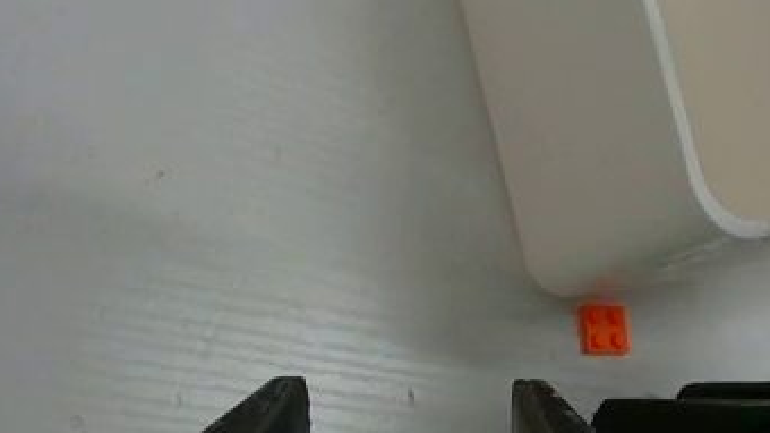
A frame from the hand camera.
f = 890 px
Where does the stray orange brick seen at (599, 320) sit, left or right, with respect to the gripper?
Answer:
Right.
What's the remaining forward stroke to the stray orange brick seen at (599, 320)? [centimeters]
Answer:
9.4 centimeters.
